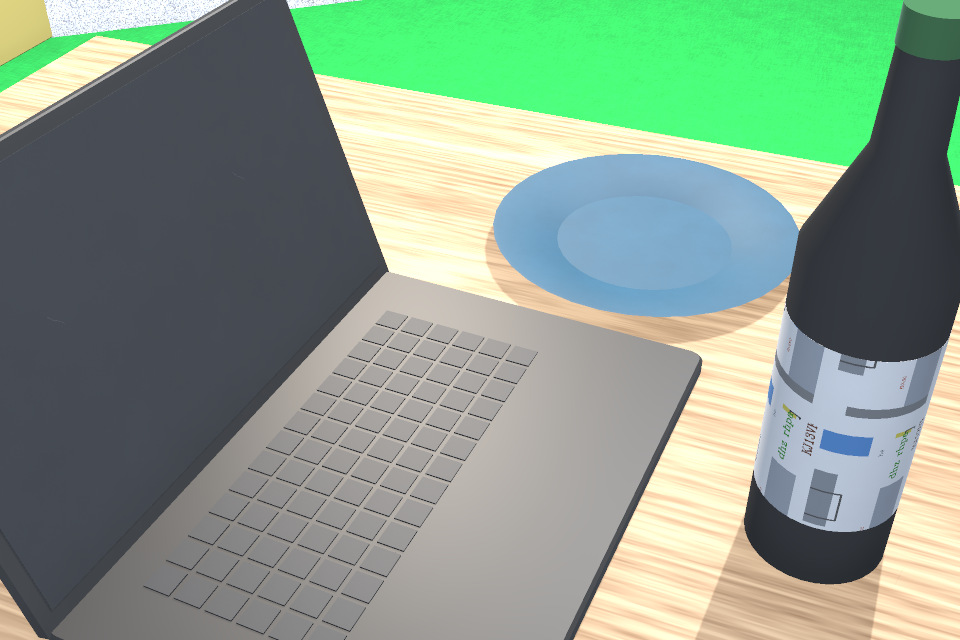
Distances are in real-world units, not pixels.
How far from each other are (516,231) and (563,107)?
201.9 cm

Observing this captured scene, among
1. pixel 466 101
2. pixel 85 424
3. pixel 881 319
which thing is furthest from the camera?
pixel 466 101

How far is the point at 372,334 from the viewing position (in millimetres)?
755

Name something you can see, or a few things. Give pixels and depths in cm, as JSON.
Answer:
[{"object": "bottle", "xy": [865, 324], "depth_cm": 50.2}]

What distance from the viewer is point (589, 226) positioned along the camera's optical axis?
87.9cm

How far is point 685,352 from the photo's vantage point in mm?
740

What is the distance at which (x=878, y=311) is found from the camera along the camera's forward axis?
0.496m

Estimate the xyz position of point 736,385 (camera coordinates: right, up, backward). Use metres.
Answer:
(0.165, -0.042, -0.732)

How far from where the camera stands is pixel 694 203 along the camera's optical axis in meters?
0.904

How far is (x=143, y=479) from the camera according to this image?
61.6 centimetres

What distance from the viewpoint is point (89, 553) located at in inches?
22.97

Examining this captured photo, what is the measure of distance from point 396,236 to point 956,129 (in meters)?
2.226

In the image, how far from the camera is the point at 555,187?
91.2 centimetres

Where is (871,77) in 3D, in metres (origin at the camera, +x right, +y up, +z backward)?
(1.012, 0.627, -2.947)

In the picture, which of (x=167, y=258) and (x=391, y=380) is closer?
(x=167, y=258)

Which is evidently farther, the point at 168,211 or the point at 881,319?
the point at 168,211

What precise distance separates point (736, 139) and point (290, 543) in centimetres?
225.0

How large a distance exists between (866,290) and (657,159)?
1.524 feet
